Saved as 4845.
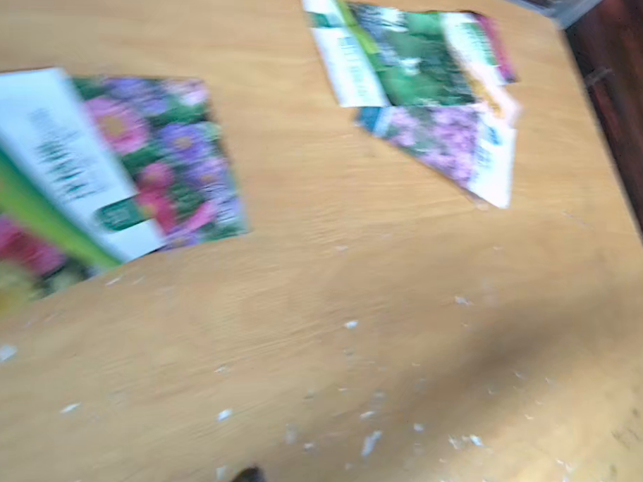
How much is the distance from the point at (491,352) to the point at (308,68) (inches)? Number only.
11.7
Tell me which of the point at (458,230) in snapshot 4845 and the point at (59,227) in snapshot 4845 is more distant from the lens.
point at (458,230) in snapshot 4845
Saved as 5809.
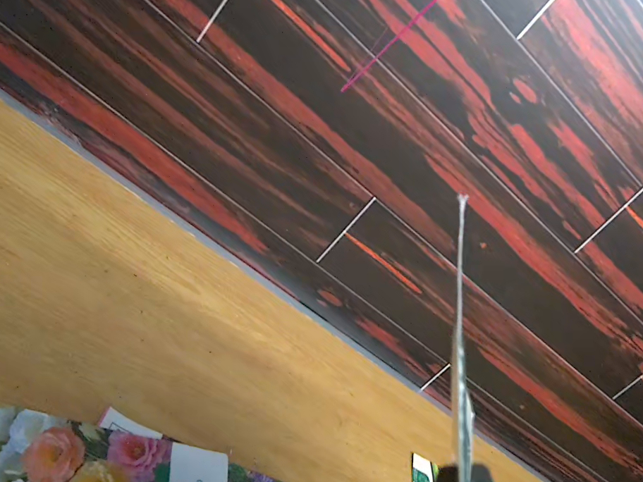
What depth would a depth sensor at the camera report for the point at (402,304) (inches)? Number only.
23.7
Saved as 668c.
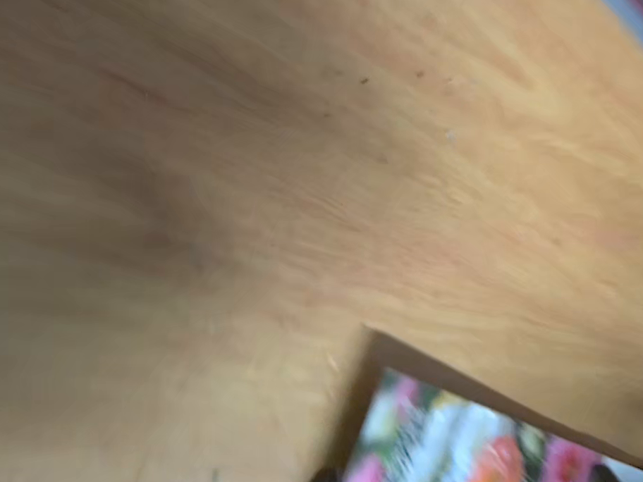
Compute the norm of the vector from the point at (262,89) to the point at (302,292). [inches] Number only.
2.3
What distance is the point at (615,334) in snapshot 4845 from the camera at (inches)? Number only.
21.0
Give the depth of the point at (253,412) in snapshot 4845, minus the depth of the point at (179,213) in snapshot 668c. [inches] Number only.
7.1
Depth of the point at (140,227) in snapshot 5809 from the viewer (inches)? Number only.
21.0
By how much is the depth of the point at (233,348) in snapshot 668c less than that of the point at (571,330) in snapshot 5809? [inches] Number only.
17.2
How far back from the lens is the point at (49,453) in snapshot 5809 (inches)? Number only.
14.0
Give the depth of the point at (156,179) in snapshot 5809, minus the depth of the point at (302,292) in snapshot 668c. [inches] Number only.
17.0
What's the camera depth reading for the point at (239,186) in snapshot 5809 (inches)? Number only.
22.4
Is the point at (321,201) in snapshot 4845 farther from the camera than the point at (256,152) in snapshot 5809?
Nope
